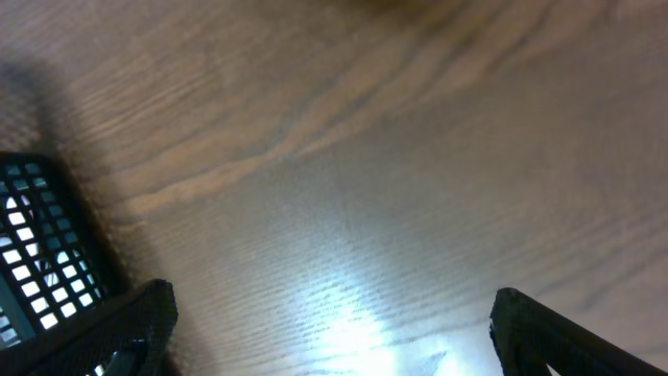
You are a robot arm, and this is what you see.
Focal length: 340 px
Quick one: point [653, 218] nearer the lens than point [111, 54]? (Y/N) Answer: Y.
I'm trying to figure out how much farther back point [221, 221] is than point [353, 24]. Any idea? Answer: 3.9 centimetres.
Tell me the distance between the camera and point [252, 194]. Answer: 26.3 centimetres.
Could you work out the distance between point [111, 54] and point [653, 218]? Answer: 40.8 centimetres.
